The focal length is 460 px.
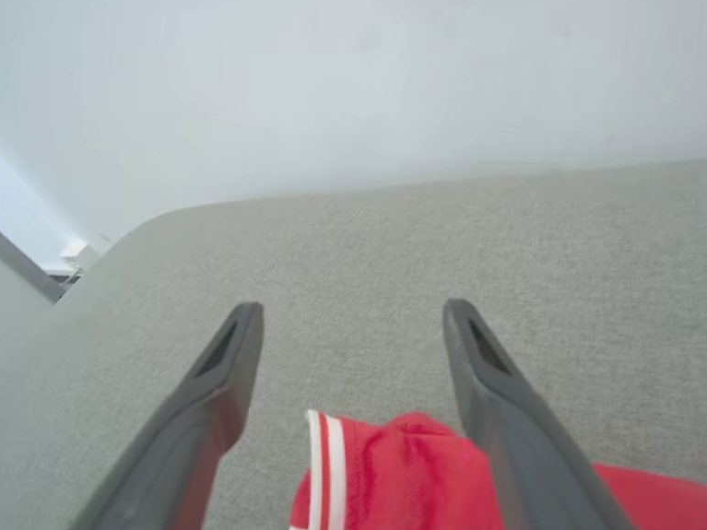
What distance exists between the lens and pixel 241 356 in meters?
0.093

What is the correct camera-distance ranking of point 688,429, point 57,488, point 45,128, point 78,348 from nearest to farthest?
point 688,429, point 57,488, point 78,348, point 45,128

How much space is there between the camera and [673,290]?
23.4cm

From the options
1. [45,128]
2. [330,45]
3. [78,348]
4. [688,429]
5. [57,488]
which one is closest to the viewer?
[688,429]

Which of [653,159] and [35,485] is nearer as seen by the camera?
[35,485]

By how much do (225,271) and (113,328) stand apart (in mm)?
121

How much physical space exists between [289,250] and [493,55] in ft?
0.955

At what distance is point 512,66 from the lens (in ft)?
1.561

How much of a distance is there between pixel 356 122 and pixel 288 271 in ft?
0.939

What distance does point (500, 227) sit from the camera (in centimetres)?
33.3

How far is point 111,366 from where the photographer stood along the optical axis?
15.13 inches

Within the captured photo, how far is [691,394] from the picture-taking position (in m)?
0.190

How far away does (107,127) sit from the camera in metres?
0.808

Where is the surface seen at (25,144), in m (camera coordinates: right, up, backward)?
(-0.666, 0.244, -0.946)

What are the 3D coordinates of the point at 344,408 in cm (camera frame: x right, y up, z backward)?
(-0.5, -8.3, -25.6)

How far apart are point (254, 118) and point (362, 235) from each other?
14.08 inches

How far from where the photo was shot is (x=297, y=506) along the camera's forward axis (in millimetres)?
186

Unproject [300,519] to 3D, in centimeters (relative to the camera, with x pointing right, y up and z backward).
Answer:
(-2.2, -10.6, -18.1)

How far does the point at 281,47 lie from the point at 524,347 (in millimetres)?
482

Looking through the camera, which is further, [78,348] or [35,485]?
[78,348]

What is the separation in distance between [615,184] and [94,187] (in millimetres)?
958

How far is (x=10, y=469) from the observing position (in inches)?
13.77

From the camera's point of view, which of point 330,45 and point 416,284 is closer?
point 416,284
